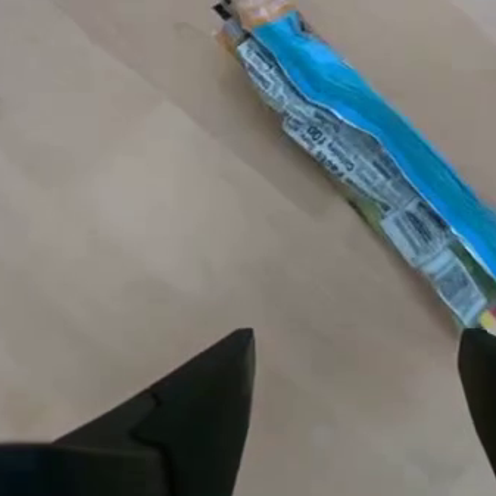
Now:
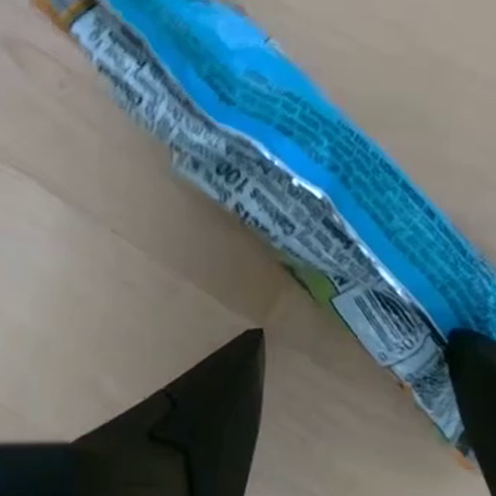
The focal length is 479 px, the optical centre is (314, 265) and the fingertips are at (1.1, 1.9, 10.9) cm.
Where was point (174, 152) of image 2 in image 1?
[284, 116]
